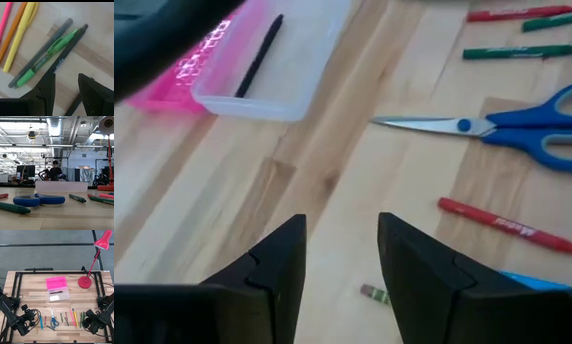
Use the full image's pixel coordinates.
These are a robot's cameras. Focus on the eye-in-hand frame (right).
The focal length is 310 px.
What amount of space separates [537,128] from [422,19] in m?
0.17

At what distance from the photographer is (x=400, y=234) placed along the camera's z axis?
88 millimetres

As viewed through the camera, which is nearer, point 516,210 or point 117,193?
point 516,210

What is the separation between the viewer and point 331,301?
22.3cm

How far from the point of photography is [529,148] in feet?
0.77

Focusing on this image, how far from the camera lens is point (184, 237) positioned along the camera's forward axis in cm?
28.0

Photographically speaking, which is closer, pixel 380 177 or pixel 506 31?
pixel 380 177

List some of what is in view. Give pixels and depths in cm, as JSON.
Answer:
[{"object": "red crayon", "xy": [509, 226], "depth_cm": 21.8}, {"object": "black pen", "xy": [260, 55], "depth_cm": 36.4}]

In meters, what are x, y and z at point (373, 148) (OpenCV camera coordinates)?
(0.026, -0.021, 0.276)

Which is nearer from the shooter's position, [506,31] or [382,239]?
[382,239]

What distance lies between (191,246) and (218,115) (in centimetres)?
15.5

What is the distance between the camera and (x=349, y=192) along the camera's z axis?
0.859ft

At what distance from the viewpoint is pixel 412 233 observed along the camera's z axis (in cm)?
8.9

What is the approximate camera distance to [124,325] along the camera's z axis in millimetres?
33

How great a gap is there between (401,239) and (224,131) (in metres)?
0.30

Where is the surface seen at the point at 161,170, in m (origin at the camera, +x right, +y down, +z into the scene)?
(-0.205, -0.002, 0.330)

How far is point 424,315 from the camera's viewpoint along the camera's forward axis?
0.07 m

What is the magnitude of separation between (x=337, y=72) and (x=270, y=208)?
0.535 ft
